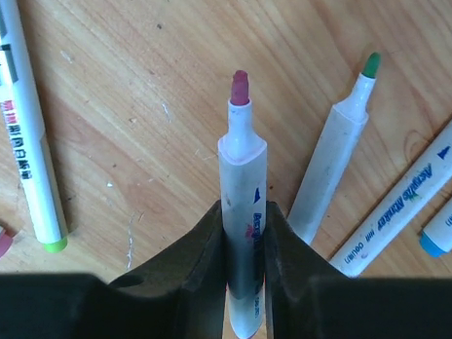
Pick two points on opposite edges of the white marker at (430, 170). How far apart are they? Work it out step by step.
Physical size: about 1.2 cm
Edge pixels: (418, 159), (444, 183)
Size in the image = sqrt((444 - 418)^2 + (183 - 159)^2) = 35 px
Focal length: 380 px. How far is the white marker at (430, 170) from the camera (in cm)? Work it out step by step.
Distance = focal length * physical size / size in the image = 380 * 1.2 / 35 = 13.0 cm
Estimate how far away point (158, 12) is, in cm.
10.8
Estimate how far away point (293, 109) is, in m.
0.128
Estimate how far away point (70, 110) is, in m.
0.124
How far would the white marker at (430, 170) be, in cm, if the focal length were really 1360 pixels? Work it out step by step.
Distance = focal length * physical size / size in the image = 1360 * 1.2 / 35 = 46.6 cm
